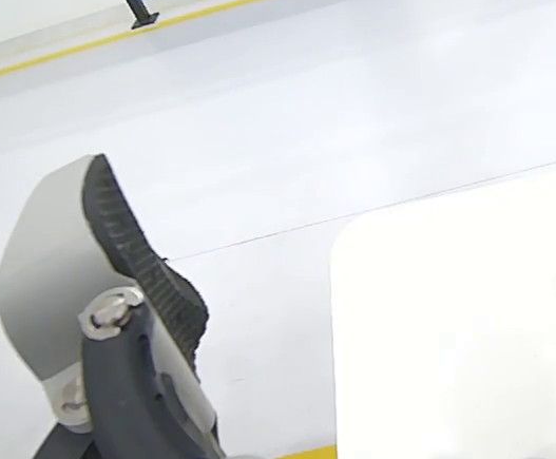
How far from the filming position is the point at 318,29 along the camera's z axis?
7.192 feet

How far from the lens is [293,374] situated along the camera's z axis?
1.166m

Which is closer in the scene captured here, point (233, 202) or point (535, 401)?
point (535, 401)

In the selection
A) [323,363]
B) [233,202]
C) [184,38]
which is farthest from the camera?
[184,38]

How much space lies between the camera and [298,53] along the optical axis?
2.099 metres

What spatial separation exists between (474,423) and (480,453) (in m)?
0.025

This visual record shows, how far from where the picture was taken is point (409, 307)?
52.8 centimetres

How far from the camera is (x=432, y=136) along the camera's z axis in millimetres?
1488

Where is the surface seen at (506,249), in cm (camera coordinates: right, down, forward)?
(24.8, 2.4, 52.4)

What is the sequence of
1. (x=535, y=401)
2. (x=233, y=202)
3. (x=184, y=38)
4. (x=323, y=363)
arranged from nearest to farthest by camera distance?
(x=535, y=401), (x=323, y=363), (x=233, y=202), (x=184, y=38)

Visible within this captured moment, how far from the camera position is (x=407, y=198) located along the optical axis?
136.0 centimetres

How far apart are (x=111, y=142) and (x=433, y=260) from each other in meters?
1.757

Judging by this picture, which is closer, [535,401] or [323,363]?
[535,401]

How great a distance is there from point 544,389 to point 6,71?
10.496ft

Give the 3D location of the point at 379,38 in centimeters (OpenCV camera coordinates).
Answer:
(40.5, -78.1, 198.0)

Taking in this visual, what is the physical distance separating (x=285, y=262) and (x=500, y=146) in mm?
695

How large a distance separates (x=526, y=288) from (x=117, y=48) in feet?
8.730

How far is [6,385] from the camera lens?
4.677 ft

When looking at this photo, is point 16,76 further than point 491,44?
Yes

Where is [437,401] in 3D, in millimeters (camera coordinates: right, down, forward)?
(144, 158, 459)

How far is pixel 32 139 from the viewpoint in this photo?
89.77 inches

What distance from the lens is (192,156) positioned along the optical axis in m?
1.830

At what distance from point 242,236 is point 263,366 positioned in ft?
1.356
